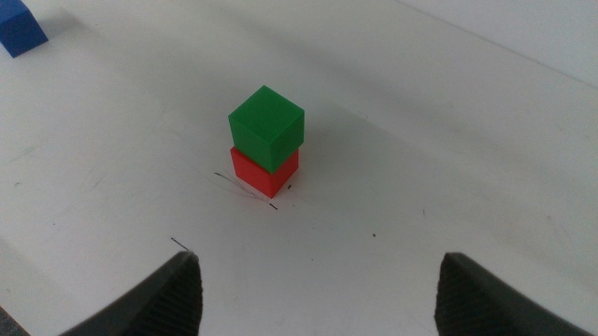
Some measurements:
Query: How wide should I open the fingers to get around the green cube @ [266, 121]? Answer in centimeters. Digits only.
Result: 6.7
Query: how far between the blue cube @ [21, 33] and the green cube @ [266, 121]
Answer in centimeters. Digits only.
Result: 40.8
